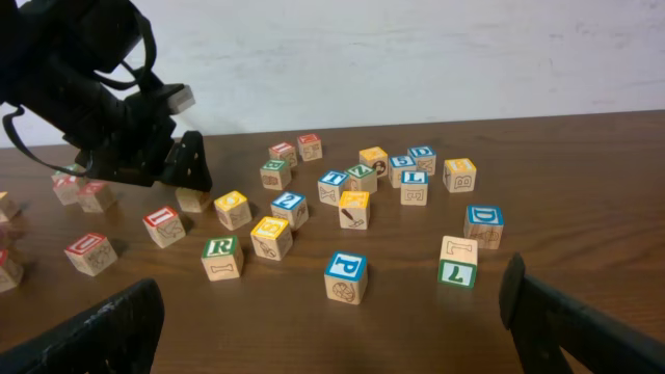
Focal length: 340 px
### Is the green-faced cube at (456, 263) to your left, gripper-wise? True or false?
False.

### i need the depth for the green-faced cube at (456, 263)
0.28m.

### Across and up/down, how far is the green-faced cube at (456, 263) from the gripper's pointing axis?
Right: 0.11m and down: 0.11m.

